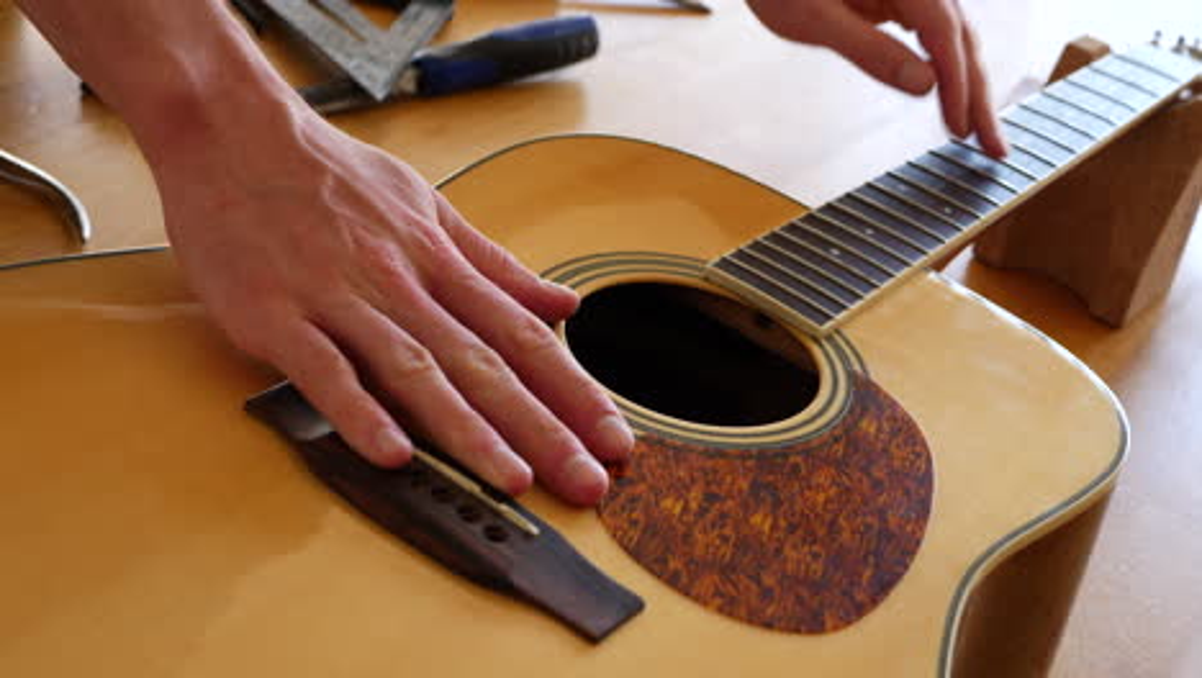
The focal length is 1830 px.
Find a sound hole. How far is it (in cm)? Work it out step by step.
Location: (692, 355)
Endpoints: (568, 319), (815, 389)
Size in pixels = sqrt((815 - 568)^2 + (389 - 319)^2) = 257 px
Physical size ≈ 10.4 cm
Depth = focal length * physical size / size in pixels = 1830 * 10.4 / 257 = 74.1 cm
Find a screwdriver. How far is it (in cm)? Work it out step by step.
Location: (473, 62)
Endpoints: (309, 104), (597, 32)
Size in pixels = sqrt((597 - 309)^2 + (104 - 32)^2) = 297 px
Physical size ≈ 15.1 cm
Depth = focal length * physical size / size in pixels = 1830 * 15.1 / 297 = 93.0 cm
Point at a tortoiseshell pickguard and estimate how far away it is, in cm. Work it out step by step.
Location: (782, 517)
Endpoints: (615, 538), (931, 499)
Size in pixels = sqrt((931 - 615)^2 + (538 - 499)^2) = 318 px
Physical size ≈ 10.6 cm
Depth = focal length * physical size / size in pixels = 1830 * 10.6 / 318 = 61.0 cm
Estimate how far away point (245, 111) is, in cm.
65.5
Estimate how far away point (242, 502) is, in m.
0.589
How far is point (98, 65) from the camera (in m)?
0.642
